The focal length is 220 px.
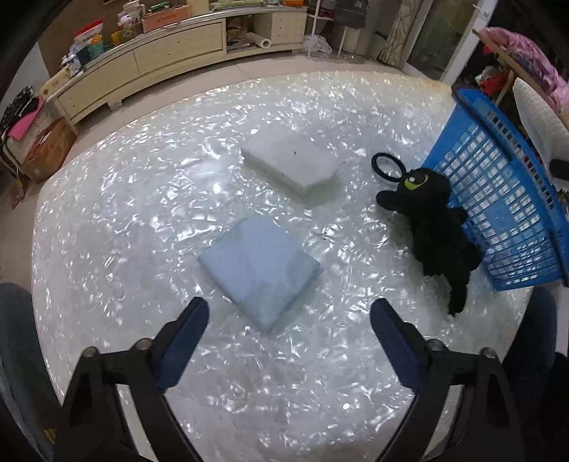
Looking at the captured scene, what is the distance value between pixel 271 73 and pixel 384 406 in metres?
1.500

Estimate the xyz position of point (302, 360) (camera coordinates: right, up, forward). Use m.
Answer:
(0.012, -0.101, 0.159)

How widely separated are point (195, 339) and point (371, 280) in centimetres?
16.0

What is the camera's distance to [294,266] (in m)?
0.179

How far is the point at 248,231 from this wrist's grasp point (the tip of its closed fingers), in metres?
0.079

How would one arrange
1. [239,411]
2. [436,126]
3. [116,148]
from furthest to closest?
[436,126], [116,148], [239,411]

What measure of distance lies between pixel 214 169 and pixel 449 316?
31.0 cm

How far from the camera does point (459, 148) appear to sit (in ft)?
0.550

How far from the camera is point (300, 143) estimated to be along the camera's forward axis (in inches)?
8.50

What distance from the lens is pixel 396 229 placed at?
214mm

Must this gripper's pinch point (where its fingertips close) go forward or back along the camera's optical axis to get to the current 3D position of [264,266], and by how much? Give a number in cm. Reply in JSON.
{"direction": "forward", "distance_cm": 4.7}

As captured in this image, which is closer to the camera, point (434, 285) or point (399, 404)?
point (399, 404)

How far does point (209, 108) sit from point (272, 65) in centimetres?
128.0

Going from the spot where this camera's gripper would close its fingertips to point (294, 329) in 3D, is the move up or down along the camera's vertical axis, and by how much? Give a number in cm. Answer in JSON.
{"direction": "down", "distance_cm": 4.1}

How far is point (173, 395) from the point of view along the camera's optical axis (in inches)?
5.23

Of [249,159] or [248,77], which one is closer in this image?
[249,159]

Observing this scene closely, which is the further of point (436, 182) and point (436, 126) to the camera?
point (436, 126)

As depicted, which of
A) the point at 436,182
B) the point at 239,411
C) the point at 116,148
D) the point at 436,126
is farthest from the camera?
the point at 436,126

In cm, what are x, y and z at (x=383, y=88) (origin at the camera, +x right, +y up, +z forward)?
(19.9, 31.2, 34.2)

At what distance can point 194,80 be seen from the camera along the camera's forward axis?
982 millimetres

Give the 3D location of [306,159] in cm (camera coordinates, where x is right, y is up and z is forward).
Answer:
(1.9, 7.9, 20.9)

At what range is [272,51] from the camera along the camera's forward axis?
1134 mm

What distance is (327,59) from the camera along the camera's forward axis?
4.119 ft

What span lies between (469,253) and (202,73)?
61.34 inches

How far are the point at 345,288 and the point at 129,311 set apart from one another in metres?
0.202

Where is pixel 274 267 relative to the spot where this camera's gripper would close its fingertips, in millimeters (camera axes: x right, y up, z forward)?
(-11, 11, 47)

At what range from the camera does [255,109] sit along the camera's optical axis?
26.6 centimetres
